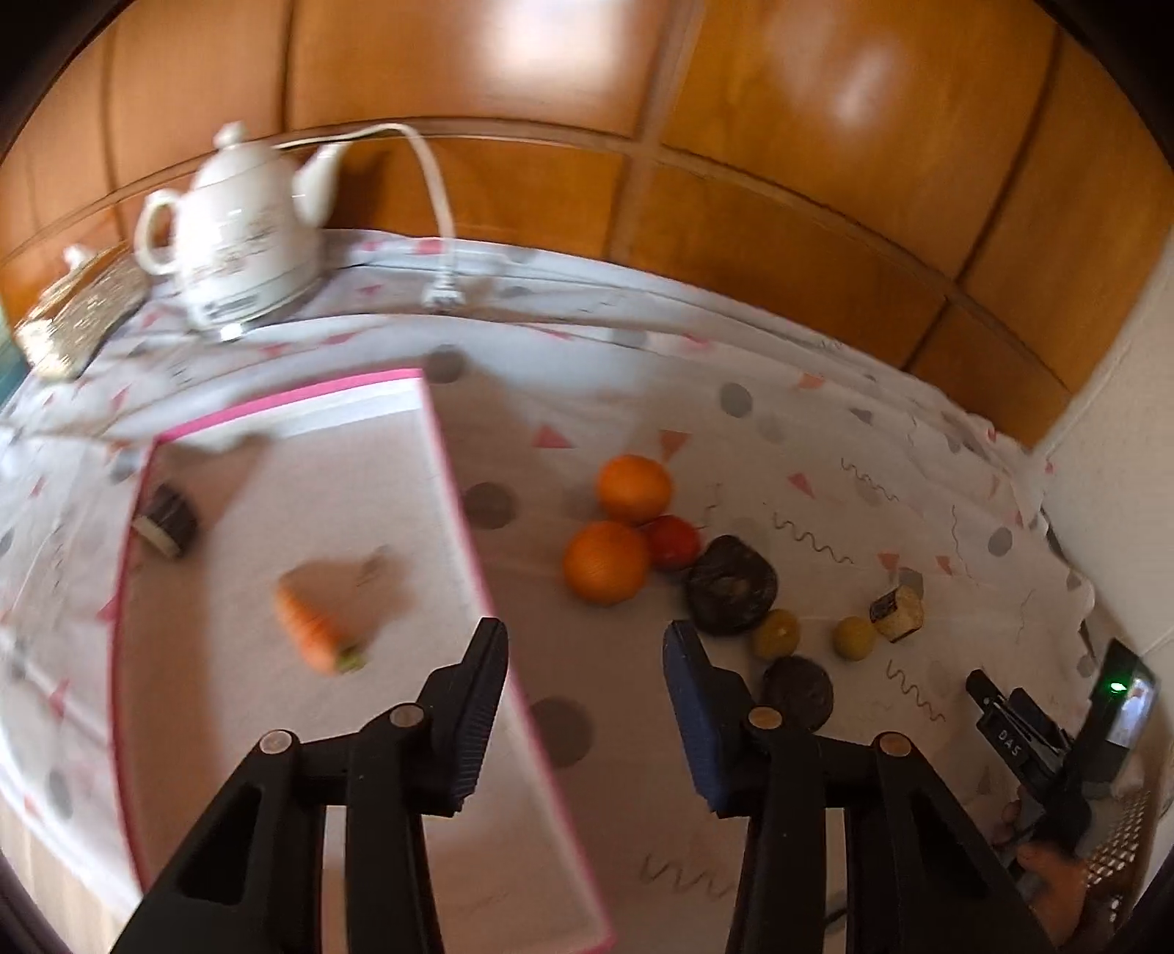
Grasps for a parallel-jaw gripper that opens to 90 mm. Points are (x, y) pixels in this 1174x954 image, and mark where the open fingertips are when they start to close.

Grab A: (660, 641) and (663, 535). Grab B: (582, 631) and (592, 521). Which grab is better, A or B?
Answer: B

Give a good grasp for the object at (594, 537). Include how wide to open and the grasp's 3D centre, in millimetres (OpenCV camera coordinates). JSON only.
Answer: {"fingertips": [[544, 547], [656, 602]], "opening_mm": 61, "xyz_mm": [8, 31, 217]}

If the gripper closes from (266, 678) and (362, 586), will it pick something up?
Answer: Yes

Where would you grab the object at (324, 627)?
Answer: [[281, 660], [340, 600]]

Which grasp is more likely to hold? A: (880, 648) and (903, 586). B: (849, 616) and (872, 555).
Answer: A

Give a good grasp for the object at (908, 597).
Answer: [[876, 583], [912, 651]]

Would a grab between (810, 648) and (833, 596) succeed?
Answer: No

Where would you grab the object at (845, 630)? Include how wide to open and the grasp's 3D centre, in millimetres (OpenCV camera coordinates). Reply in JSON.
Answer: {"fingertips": [[813, 606], [883, 673]], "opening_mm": 66, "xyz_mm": [158, 77, 227]}

